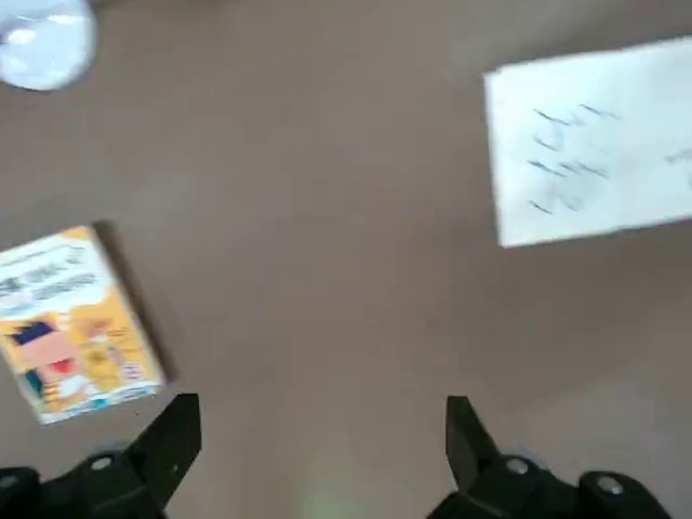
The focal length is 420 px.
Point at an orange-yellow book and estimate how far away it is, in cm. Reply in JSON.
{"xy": [78, 351], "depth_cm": 54.8}
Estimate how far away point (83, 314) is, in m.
0.535
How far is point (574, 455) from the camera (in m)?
0.610
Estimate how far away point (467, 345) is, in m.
0.569
